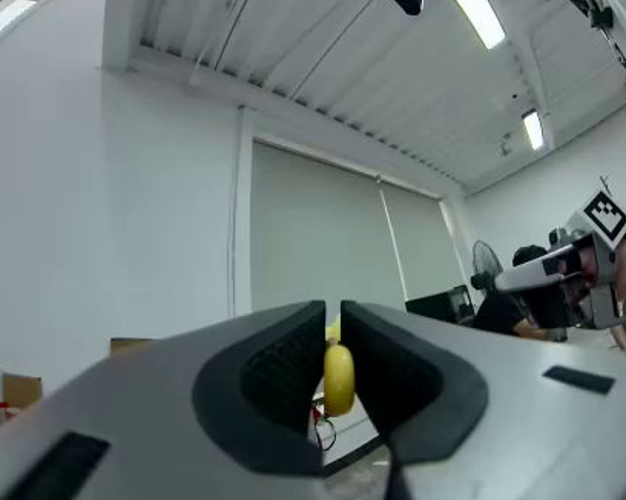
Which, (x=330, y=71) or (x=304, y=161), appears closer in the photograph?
(x=330, y=71)

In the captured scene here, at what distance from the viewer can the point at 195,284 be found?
1.20m

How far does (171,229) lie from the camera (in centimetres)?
117.8

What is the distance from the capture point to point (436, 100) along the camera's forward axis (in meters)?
1.95

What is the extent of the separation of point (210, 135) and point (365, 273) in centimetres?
180.0

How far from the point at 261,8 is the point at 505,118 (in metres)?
3.28

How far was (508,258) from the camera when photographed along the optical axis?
350.2 cm

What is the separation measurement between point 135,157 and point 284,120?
126.6cm

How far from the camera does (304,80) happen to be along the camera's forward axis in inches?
64.97

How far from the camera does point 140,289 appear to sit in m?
1.02

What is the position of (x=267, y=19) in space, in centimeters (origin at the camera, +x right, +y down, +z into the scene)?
(-35.3, -156.0, 108.3)

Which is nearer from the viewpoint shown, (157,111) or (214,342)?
(214,342)

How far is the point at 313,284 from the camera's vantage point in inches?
73.75

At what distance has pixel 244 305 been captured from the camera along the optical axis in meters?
1.30

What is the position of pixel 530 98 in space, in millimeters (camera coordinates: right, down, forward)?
(2815, -1760, 1813)

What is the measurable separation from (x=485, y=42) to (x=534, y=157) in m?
3.47

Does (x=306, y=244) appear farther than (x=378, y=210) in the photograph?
No
